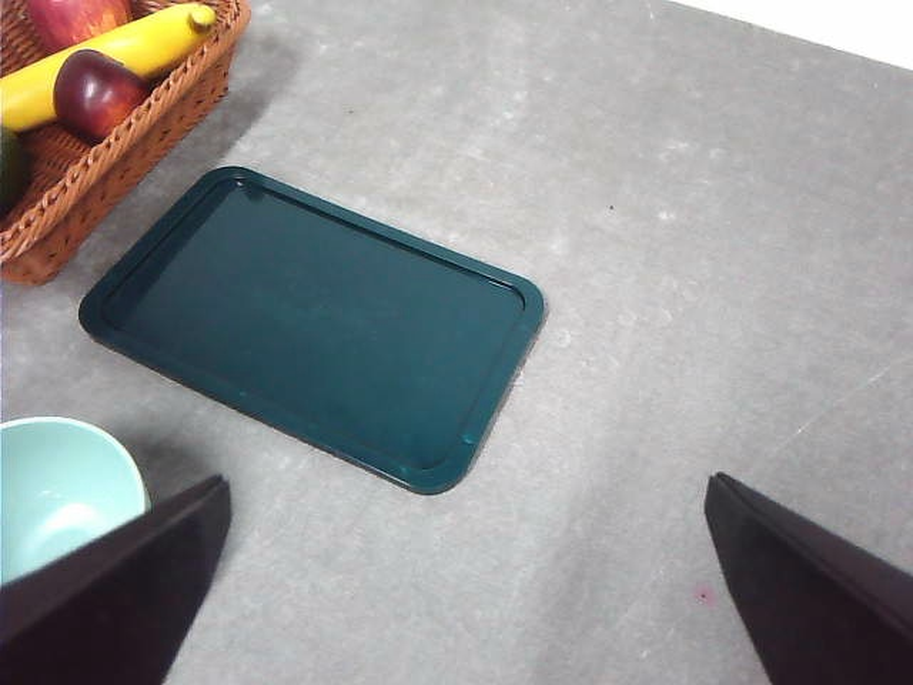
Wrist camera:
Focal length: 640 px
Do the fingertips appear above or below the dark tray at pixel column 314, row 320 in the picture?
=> below
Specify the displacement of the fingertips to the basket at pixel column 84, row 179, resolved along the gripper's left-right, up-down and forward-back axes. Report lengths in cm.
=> left by 24 centimetres, up by 2 centimetres, forward by 30 centimetres
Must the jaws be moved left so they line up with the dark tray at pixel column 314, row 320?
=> yes
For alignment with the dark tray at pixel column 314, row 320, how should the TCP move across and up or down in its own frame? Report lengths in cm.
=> left by 10 centimetres, down by 7 centimetres
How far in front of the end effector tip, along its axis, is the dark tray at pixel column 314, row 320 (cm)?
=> 29 centimetres
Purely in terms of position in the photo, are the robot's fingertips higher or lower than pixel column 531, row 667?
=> higher
